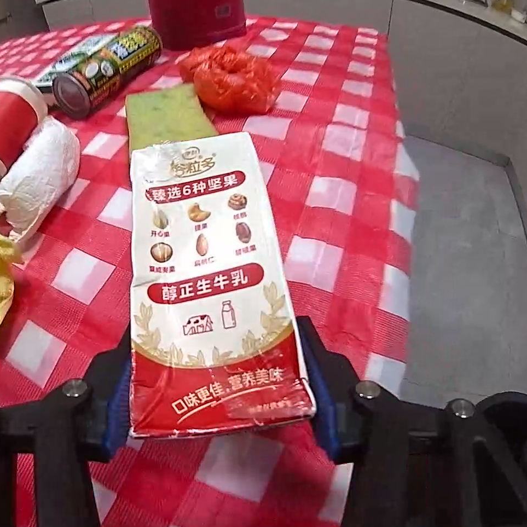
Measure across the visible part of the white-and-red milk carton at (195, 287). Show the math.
Real size ≈ 4.7 cm
Endpoints: (131, 297), (283, 274)
Size in the image = √((283 − 131)² + (297 − 274)²) = 154 px
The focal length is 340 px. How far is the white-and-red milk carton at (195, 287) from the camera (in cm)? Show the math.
Depth = focal length × real size ÷ size in the image = 340 × 4.7 ÷ 154 = 10.4 cm
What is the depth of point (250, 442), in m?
0.129
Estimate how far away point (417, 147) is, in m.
1.501
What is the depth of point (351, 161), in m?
0.228
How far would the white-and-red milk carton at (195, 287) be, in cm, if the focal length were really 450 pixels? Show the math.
Depth = focal length × real size ÷ size in the image = 450 × 4.7 ÷ 154 = 13.7 cm
